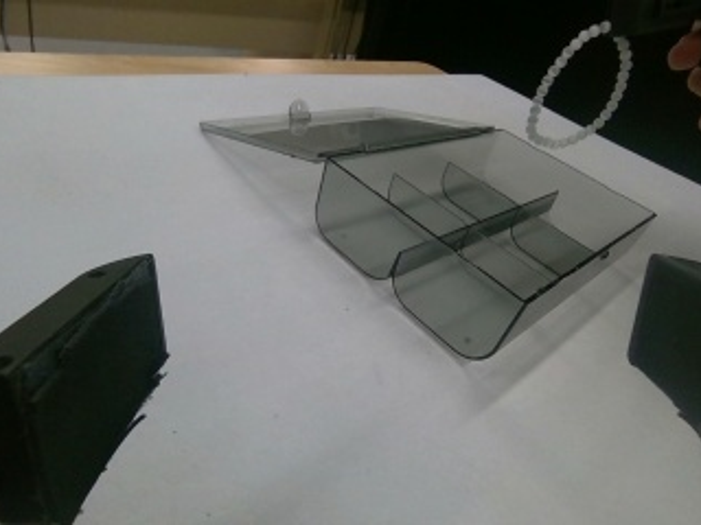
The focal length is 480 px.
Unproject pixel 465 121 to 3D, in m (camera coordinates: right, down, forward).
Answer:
(0.122, -0.150, 0.504)

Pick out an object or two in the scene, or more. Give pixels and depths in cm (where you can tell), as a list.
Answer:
- bead bracelet (581,86)
- box (478,235): 28.2 cm

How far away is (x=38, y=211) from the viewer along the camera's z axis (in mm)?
221

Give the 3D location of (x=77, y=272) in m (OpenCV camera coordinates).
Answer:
(-0.115, 0.004, 0.199)

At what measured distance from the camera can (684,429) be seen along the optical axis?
0.223 metres

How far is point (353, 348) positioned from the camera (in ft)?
0.680

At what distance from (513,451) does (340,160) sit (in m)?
0.159

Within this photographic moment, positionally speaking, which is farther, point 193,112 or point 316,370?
point 193,112

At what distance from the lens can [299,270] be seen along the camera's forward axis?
0.239 metres

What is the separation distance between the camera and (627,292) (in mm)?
311

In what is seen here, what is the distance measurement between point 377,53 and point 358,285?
4.979 ft

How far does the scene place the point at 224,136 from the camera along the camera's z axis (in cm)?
32.9

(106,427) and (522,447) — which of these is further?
(522,447)

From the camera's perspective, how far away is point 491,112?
1.815 ft

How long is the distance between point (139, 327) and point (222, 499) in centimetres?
9.1

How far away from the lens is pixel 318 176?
323mm

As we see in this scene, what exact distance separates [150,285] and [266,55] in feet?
6.239

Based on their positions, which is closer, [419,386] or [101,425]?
[101,425]
